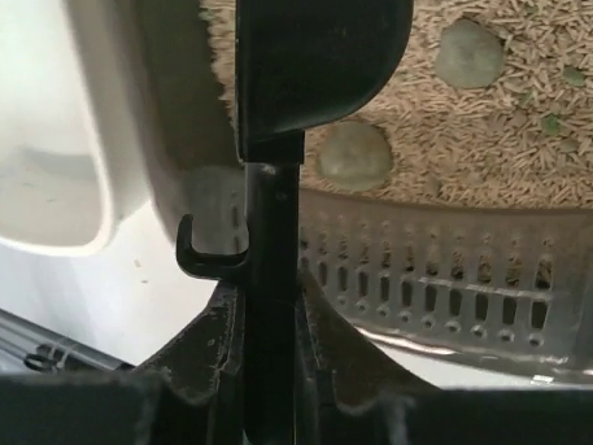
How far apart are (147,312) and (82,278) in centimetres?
9.6

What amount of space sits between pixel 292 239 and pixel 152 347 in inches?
16.21

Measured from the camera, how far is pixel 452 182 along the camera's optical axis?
0.235m

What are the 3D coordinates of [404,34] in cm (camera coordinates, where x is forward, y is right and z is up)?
(9.6, 2.0, 3.6)

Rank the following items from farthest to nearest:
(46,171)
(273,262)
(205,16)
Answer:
1. (46,171)
2. (205,16)
3. (273,262)

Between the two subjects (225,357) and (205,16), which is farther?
(205,16)

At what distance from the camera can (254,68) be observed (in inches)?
3.79

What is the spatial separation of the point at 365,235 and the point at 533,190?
0.243ft

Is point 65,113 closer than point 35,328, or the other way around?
point 65,113

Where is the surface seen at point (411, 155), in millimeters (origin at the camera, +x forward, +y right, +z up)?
(240, 54, 32)

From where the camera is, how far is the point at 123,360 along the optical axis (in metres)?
0.529

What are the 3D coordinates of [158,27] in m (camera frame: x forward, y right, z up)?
(0.255, -0.070, 0.100)

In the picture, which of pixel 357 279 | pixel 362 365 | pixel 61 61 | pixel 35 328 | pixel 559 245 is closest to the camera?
pixel 362 365

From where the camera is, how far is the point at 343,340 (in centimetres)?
9.9

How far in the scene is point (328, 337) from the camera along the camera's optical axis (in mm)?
101

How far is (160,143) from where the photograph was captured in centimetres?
25.4

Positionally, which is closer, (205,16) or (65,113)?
(205,16)

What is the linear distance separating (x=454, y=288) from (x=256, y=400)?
0.108 meters

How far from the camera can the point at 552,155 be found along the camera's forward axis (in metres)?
0.208

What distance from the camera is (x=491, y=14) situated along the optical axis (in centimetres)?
20.2

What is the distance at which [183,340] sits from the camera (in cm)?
9.6

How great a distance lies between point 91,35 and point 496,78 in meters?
0.199

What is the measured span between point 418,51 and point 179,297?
0.965ft
